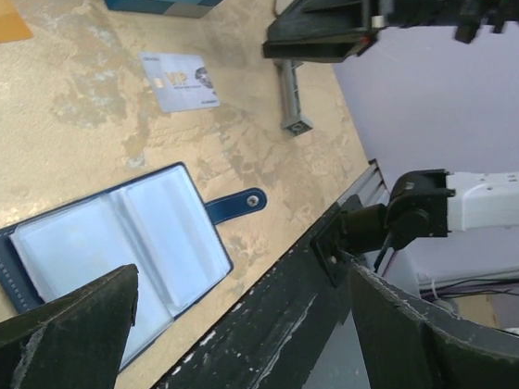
Does the silvery grey VIP card lie on the left-hand or right-hand side of the gripper?
=> left
From the tips of the fingers, how far forward along the approach axis is the silvery grey VIP card (m)? Round it.
=> about 0.23m
